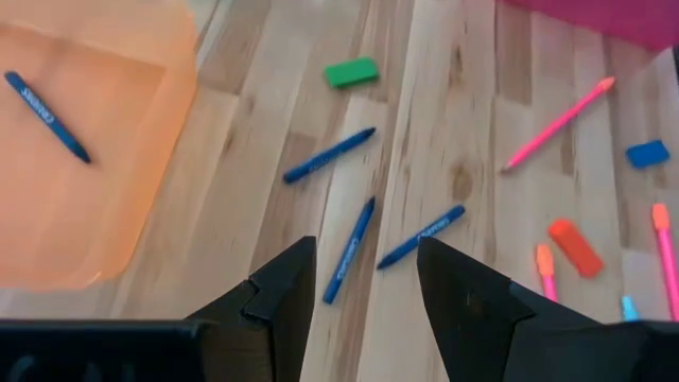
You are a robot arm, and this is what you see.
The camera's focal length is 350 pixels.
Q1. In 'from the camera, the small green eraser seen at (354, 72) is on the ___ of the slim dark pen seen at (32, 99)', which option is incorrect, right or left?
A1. Left

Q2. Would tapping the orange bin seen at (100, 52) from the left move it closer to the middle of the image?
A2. Yes

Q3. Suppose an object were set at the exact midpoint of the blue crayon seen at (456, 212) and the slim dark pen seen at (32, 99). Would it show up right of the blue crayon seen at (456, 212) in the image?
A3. No

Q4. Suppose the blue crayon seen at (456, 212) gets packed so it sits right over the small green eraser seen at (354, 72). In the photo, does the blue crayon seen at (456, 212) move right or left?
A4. Left

